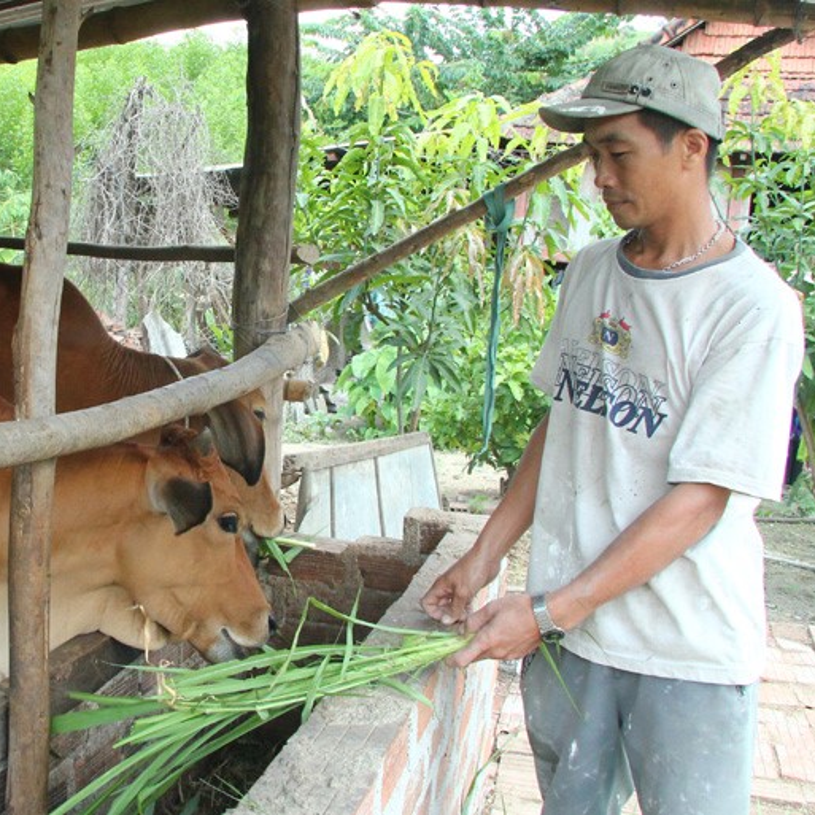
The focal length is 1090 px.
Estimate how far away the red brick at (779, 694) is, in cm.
465.2
